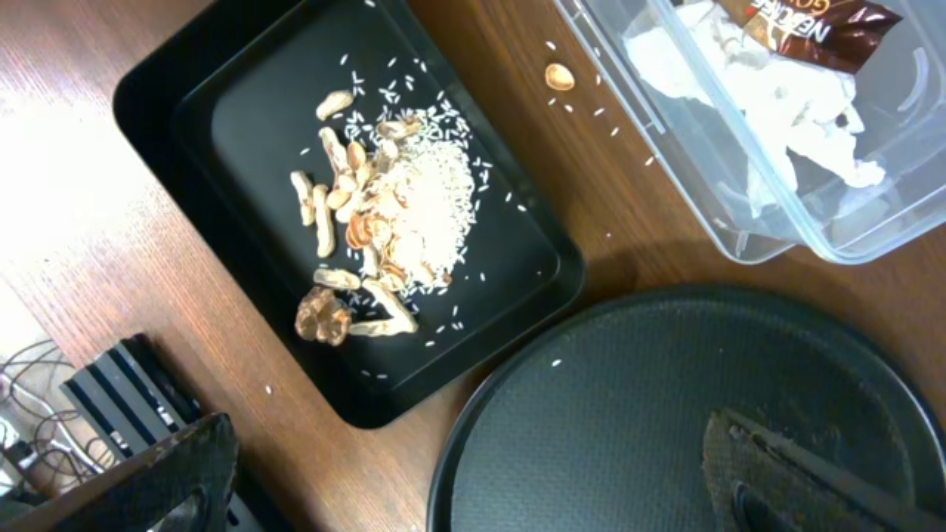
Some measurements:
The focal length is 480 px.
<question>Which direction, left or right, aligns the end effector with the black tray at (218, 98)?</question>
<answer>left</answer>
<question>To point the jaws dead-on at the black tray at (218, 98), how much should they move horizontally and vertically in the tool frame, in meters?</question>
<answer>0.176 meters left and 0.033 meters up</answer>
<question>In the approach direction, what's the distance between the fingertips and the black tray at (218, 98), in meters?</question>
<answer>0.273 meters</answer>
